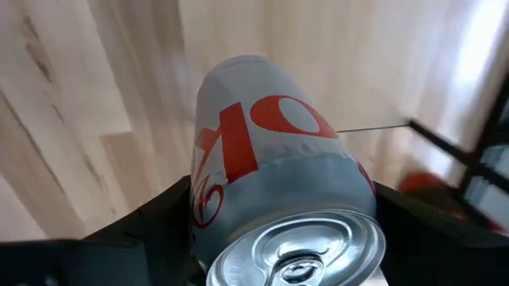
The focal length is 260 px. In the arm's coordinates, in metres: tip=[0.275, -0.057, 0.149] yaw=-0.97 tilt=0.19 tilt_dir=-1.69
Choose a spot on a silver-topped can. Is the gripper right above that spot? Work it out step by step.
Silver-topped can: pixel (285, 229)
Spot straight below the gripper: (284, 186)
Gap right in the image ≈ -0.008 m
Gap up in the image ≈ 0.013 m (measured in the arm's xy plane; from this camera angle, the point appears below the landing spot)
Image right, in the arm's axes = (cos(yaw), sin(yaw)) = (cos(-0.97), sin(-0.97)) = (0.565, -0.825)
Image up, in the arm's axes = (-sin(yaw), cos(yaw)) = (0.825, 0.565)
Move = gap right * image right + gap up * image up = -0.008 * (0.565, -0.825) + 0.013 * (0.825, 0.565) = (0.006, 0.014) m
New position = tip + move = (0.275, -0.057) + (0.006, 0.014) = (0.281, -0.043) m
Length of the move = sqrt(0.006^2 + 0.014^2) = 0.015 m
Lined up (within 0.02 m)? 0.015 < 0.02, so yes
